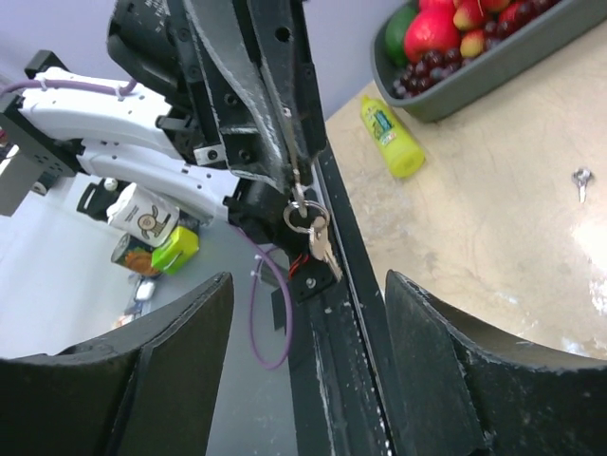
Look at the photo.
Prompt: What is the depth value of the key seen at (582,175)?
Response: approx. 34.6 cm

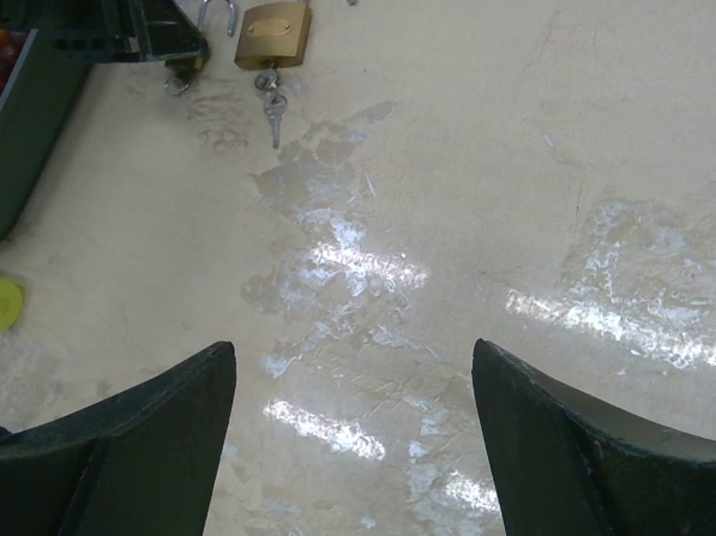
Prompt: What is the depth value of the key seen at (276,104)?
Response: approx. 36.1 cm

